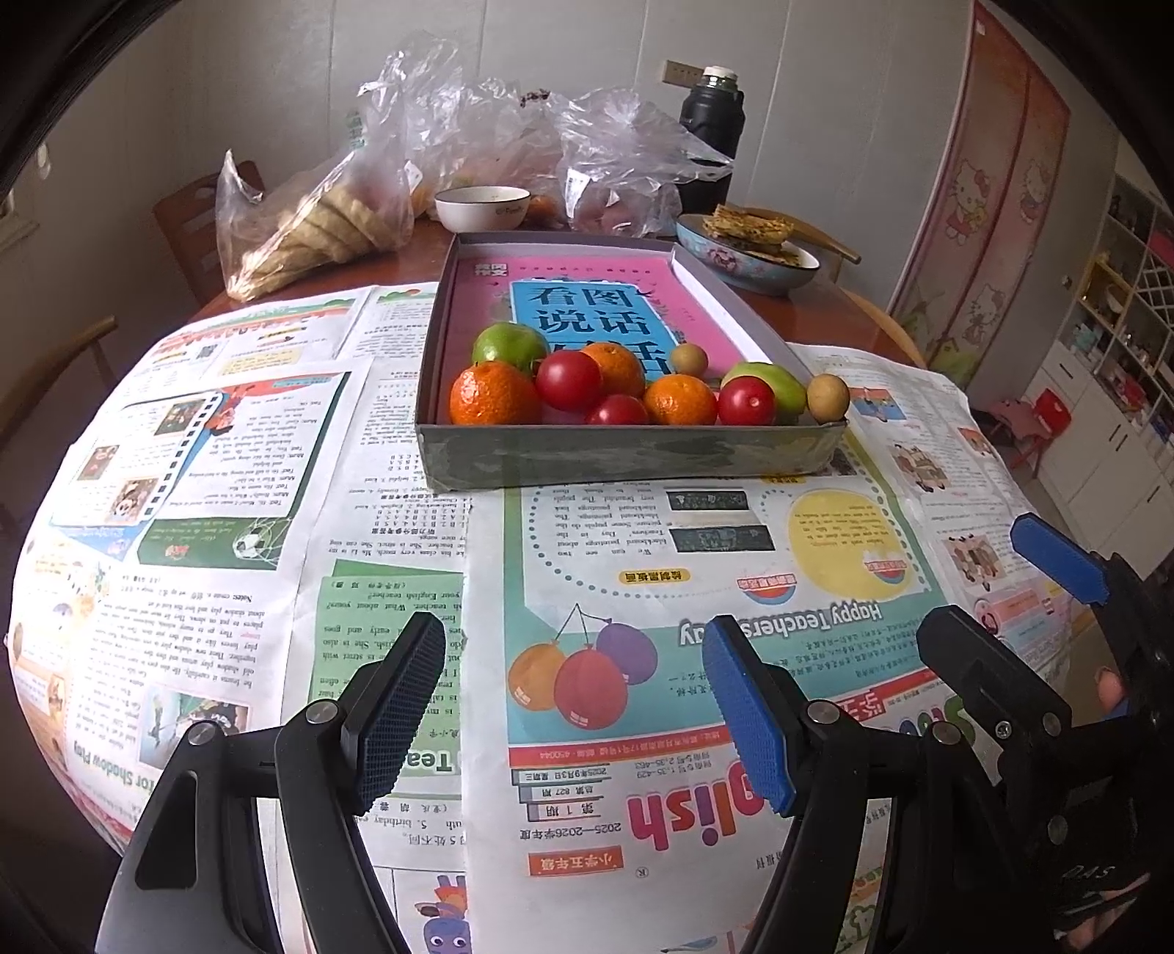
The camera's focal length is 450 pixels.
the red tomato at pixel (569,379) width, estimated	3.0 cm.
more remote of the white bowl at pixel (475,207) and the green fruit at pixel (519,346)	The white bowl.
